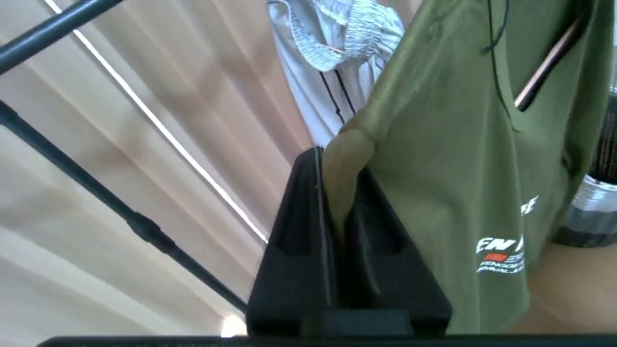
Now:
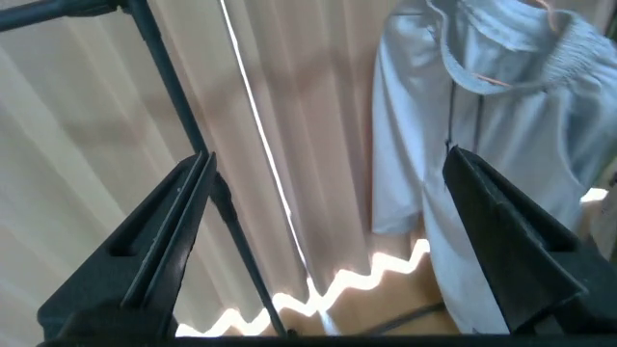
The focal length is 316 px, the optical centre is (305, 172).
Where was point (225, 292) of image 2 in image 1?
[215, 308]
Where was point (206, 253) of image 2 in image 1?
[181, 281]
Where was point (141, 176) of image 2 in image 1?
[85, 235]
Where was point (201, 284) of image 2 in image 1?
[190, 309]
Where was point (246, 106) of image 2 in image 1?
[156, 138]
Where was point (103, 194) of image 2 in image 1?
[55, 263]
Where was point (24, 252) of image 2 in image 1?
out of view
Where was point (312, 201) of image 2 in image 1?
[261, 200]
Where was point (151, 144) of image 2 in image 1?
[81, 202]
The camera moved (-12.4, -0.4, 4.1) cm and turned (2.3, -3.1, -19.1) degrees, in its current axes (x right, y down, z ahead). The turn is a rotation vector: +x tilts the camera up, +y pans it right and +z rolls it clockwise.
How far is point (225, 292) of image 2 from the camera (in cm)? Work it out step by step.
Same point in image 1: (215, 308)
Lens distortion: small
Without the rotation = (215, 308) rotated by (-2.3, 3.1, 19.1) degrees = (190, 286)
Shift in x = 190 - 225 = -35 px
Pixels from centre = 190 - 305 = -115 px
Depth = (focal length * move right - pixels from centre * move ahead) / shift = (316 * (-12.4) - (-115) * 4.1) / (-35) = (-3918.4 - (-471.5)) / (-35) = -3446.9 / (-35) = 98.5 cm
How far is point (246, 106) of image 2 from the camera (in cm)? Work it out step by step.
Same point in image 1: (156, 138)
Lens distortion: small
Without the rotation = (156, 138) rotated by (-2.3, 3.1, 19.1) degrees = (193, 108)
Shift in x = 193 - 246 = -53 px
Pixels from centre = 193 - 305 = -112 px
Depth = (focal length * move right - pixels from centre * move ahead) / shift = (316 * (-12.4) - (-112) * 4.1) / (-53) = (-3918.4 - (-459.2)) / (-53) = -3459.2 / (-53) = 65.3 cm
